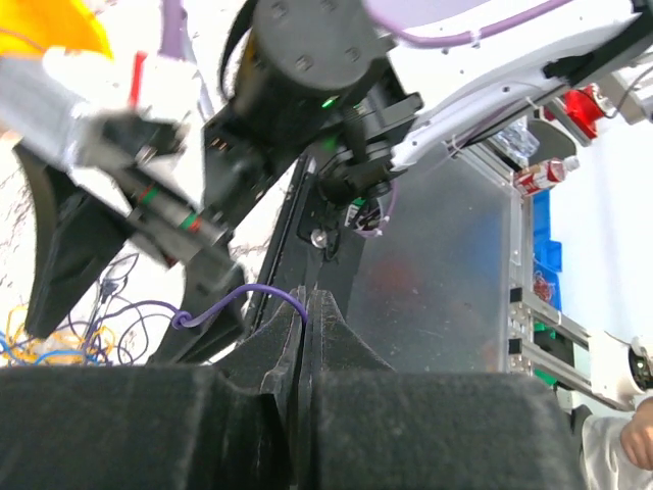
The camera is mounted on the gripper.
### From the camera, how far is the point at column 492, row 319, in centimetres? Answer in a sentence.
I'd say 77.0 cm.

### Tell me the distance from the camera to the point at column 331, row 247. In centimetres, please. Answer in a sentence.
The camera is 59.2 cm from the point at column 331, row 247.

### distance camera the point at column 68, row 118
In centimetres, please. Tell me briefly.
13.0 cm.

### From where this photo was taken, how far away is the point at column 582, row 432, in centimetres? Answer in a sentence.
The point at column 582, row 432 sits about 100.8 cm away.

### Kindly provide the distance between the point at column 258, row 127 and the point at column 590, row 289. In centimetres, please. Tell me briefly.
Approximately 245.9 cm.

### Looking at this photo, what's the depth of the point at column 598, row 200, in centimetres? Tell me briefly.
About 232.1 cm.

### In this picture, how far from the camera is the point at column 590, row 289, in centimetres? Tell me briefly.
Approximately 216.8 cm.

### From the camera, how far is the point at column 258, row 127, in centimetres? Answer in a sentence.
The point at column 258, row 127 sits about 21.4 cm away.

